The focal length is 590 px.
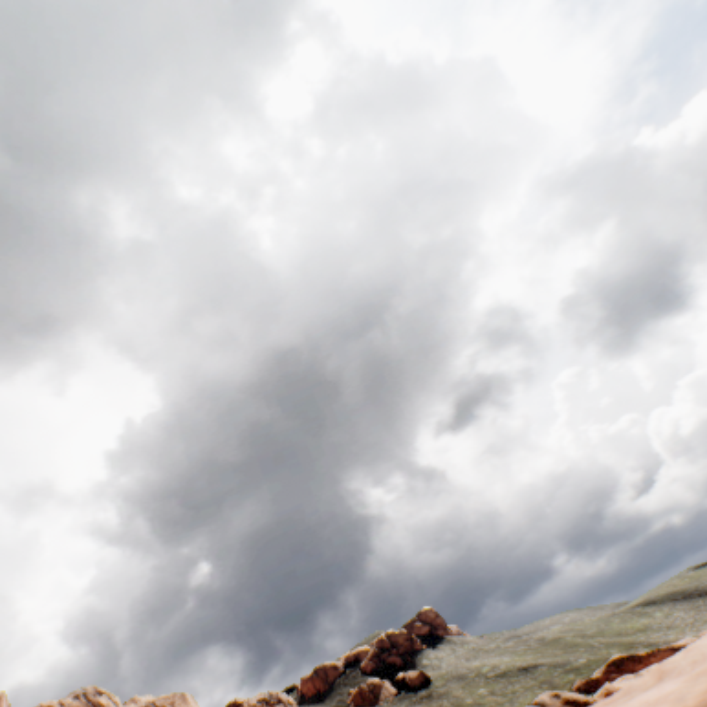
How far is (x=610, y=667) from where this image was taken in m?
76.5

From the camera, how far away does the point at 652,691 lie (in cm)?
402

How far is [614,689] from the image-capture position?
213 ft

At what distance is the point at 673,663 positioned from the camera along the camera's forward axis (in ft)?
14.0

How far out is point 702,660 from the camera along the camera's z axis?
4.09 metres

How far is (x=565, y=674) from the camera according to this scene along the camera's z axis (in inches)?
3248

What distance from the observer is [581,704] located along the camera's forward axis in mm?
54558

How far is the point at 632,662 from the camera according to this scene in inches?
2997

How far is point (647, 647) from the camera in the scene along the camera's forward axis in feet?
279
